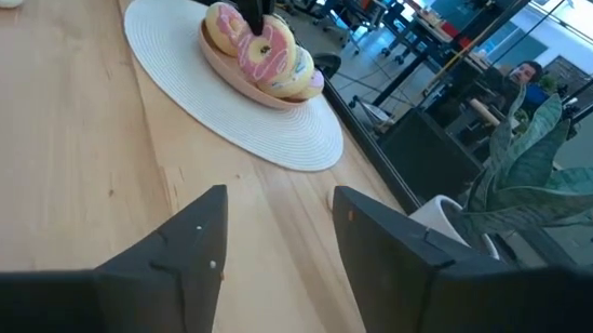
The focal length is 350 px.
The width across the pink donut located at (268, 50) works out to 8 cm.
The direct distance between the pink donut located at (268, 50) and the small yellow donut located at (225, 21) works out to 8 cm.
